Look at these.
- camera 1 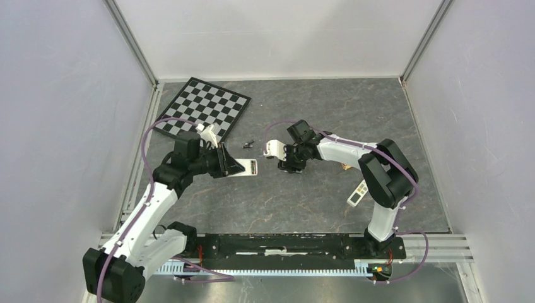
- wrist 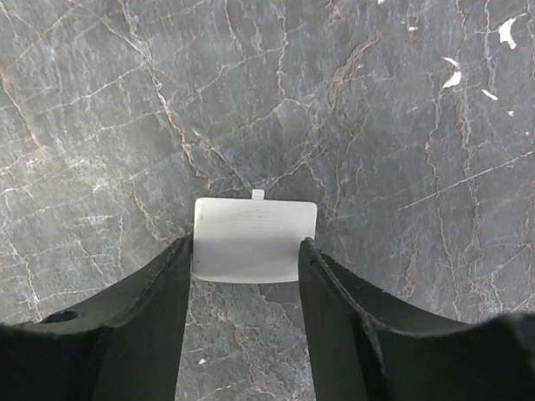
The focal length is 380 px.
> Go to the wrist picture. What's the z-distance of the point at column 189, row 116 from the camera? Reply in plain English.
It's roughly 13.7 cm from the lens.
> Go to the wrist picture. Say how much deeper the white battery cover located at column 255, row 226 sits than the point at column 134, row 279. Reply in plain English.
Just about 5.2 cm.
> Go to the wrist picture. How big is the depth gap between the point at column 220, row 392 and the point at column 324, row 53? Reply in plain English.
4.2 cm behind.
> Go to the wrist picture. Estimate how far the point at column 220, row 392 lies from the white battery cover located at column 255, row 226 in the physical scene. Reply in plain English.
~8.9 cm
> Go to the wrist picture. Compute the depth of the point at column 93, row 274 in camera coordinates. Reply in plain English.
I'd estimate 15.0 cm.
